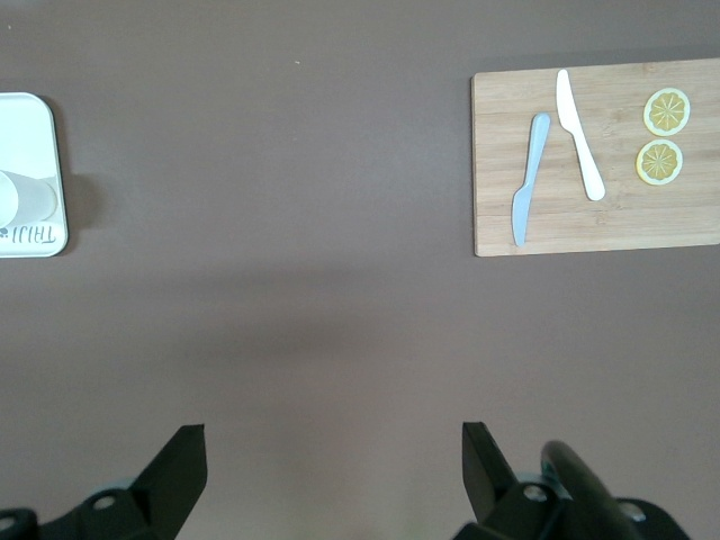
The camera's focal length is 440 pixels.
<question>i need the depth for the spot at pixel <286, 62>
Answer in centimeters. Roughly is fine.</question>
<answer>From the lens, the spot at pixel <286, 62> is about 57 centimeters away.</answer>
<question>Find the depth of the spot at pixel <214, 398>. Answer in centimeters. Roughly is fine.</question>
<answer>The range from the camera to the spot at pixel <214, 398> is 64 centimeters.</answer>
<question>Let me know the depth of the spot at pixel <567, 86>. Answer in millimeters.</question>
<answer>Measured from the camera, the spot at pixel <567, 86> is 565 millimeters away.</answer>
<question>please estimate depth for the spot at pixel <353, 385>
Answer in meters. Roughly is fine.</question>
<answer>The camera sees the spot at pixel <353, 385> at a depth of 0.63 meters.</answer>
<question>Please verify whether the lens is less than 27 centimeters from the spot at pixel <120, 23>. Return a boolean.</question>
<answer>false</answer>
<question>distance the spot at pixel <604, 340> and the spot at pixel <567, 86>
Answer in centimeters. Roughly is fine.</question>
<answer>Straight-line distance, the spot at pixel <604, 340> to the spot at pixel <567, 86>: 35 centimeters.</answer>
